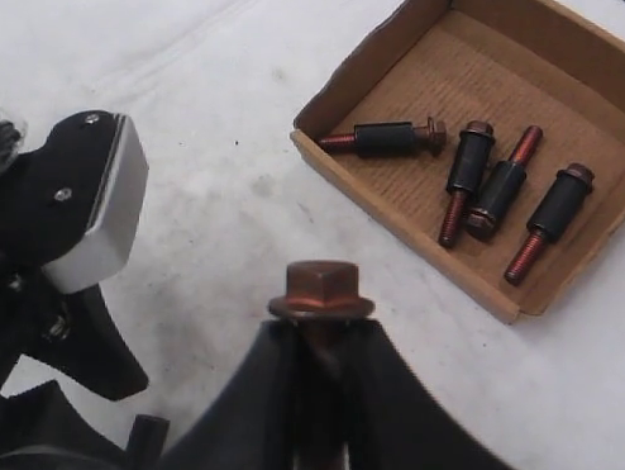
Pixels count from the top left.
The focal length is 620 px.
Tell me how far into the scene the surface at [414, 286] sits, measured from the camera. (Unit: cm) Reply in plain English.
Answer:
The estimated depth of the surface at [414, 286] from the camera is 34.1 centimeters.
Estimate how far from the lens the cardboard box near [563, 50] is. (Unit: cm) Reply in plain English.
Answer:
The cardboard box near [563, 50] sits 35.2 centimeters from the camera.
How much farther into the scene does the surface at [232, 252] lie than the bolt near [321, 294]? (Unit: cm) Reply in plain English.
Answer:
The surface at [232, 252] is farther from the camera than the bolt near [321, 294] by 24.9 centimeters.
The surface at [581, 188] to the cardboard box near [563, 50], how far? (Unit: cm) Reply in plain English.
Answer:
The cardboard box near [563, 50] lies at a distance from the surface at [581, 188] of about 8.7 centimeters.
